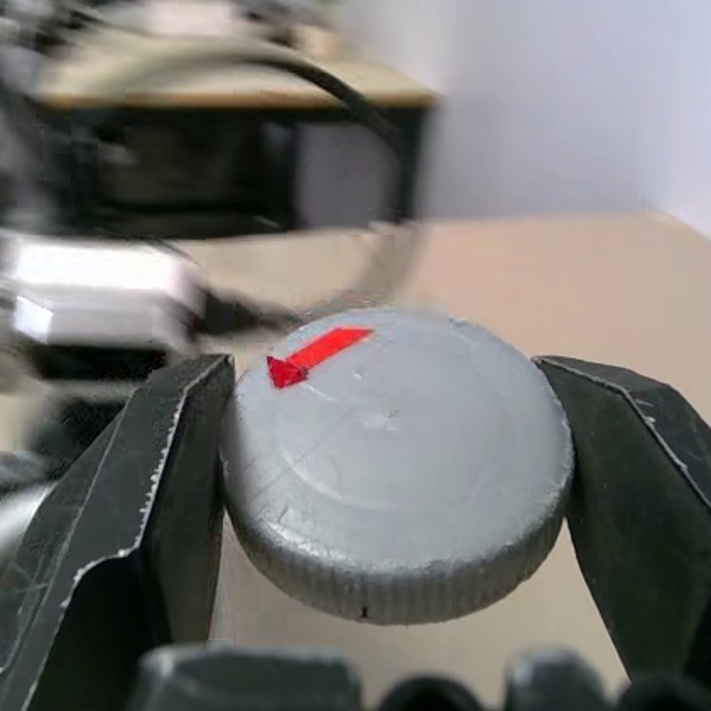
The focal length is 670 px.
[request] is the round grey ribbed screw lid over 100 mm wide
Format: JSON
[reply] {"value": false}
[request] Please tell me the depth of the round grey ribbed screw lid as seen from the camera. Answer in millimetres. Format: JSON
[reply] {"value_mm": 80}
